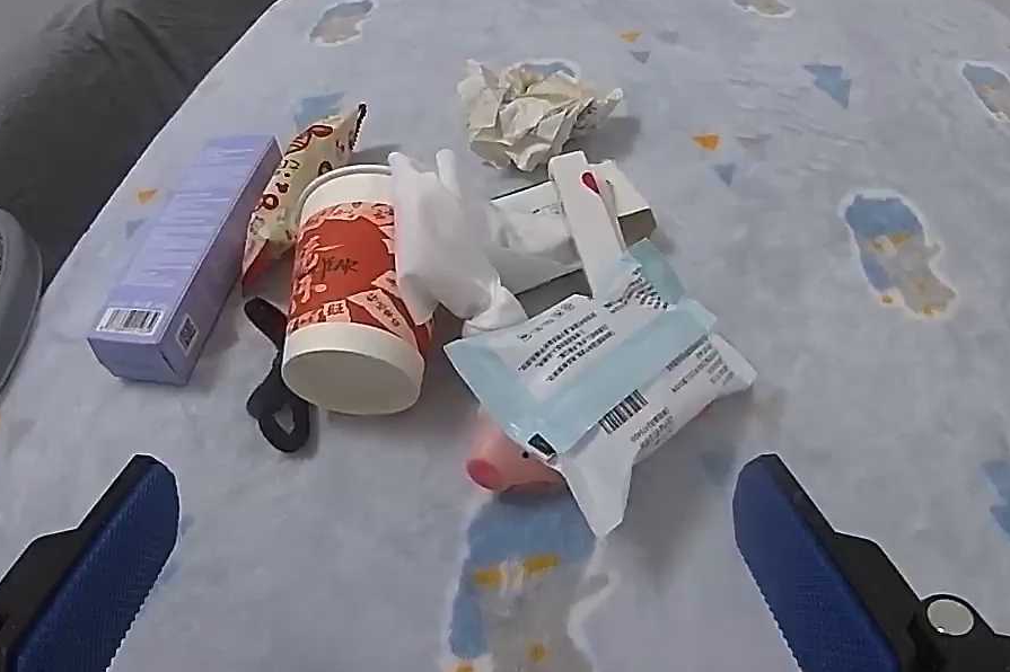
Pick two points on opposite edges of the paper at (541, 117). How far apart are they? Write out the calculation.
True size ≈ 7.2 cm
Endpoints: (466, 114), (600, 120)
Size in the image = √((600 - 466)² + (120 - 114)²) = 134 px
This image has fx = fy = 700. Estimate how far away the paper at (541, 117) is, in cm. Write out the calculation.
Distance = focal length × true size / size in the image = 700 × 7.2 / 134 = 37.6 cm
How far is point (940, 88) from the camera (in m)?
0.38
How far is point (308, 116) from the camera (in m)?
0.44
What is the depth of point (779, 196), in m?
0.33
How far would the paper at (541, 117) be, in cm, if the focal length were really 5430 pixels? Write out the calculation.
Distance = focal length × true size / size in the image = 5430 × 7.2 / 134 = 291.8 cm
